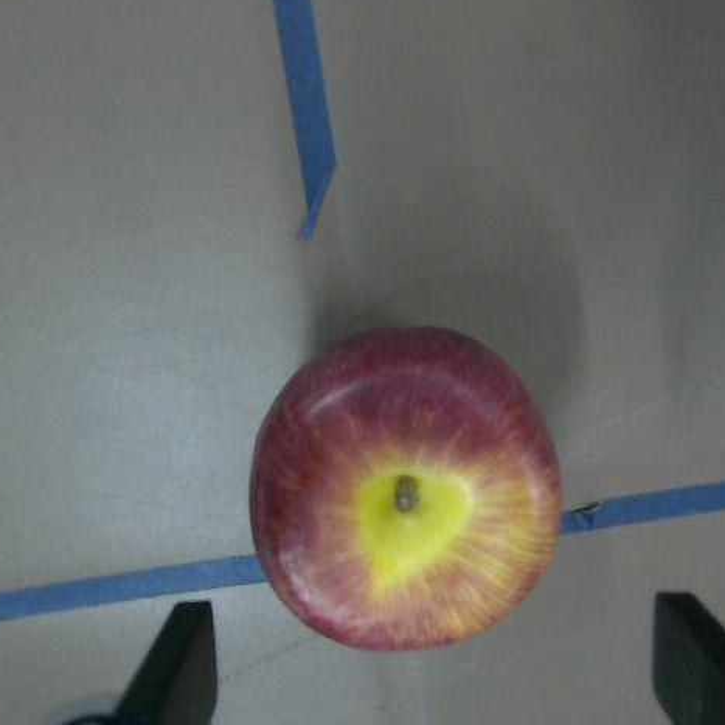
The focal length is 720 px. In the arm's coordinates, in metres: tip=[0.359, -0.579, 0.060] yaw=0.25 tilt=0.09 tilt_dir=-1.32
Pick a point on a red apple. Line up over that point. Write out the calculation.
Red apple: at (405, 496)
Where the gripper would land: (430, 617)
Offset right in the picture ≈ -0.006 m
Offset up in the picture ≈ 0.028 m
Picture right, in the arm's axes = (cos(yaw), sin(yaw)) = (cos(0.25), sin(0.25)) = (0.969, 0.247)
Picture up, in the arm's axes = (-sin(yaw), cos(yaw)) = (-0.247, 0.969)
Move = offset right × picture right + offset up × picture up = -0.006 × (0.969, 0.247) + 0.028 × (-0.247, 0.969) = (-0.013, 0.026) m
Target = tip + move = (0.359, -0.579) + (-0.013, 0.026) = (0.346, -0.553) m
Distance to move = √((-0.013)² + 0.026²) = 0.029 m
Lined up to begin with (within 0.02 m)? 0.029 ≥ 0.02, so no
